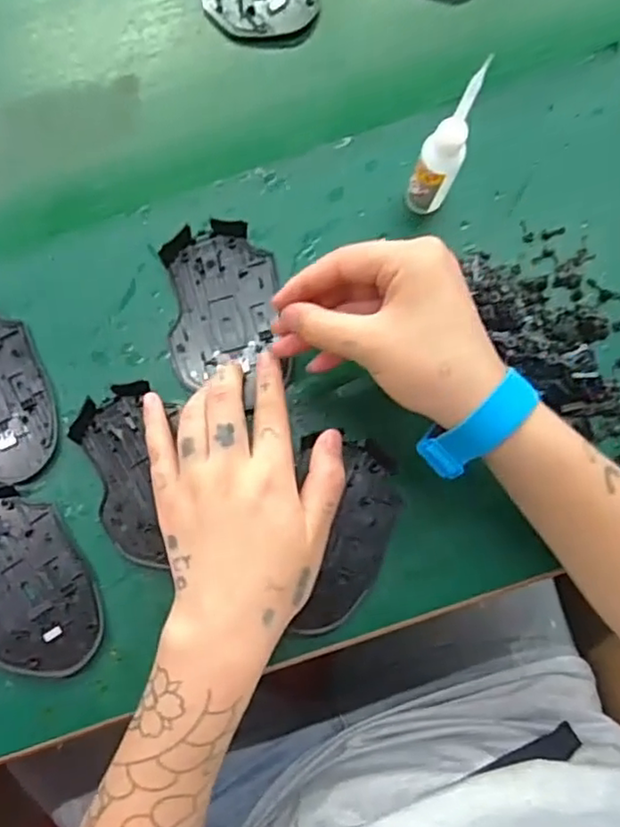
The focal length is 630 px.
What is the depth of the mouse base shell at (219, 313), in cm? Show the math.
Edges: (228, 220), (248, 407)
Real span: about 11.6 cm
Span in pixels = sqrt((248 - 228)^2 + (407 - 220)^2) = 188 px
Depth = focal length * real span / span in pixels = 630 * 11.6 / 188 = 38.9 cm
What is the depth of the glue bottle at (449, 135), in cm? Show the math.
Edges: (489, 56), (429, 215)
Real span: about 9.4 cm
Span in pixels = sqrt((489 - 429)^2 + (215 - 56)^2) = 170 px
Depth = focal length * real span / span in pixels = 630 * 9.4 / 170 = 34.8 cm
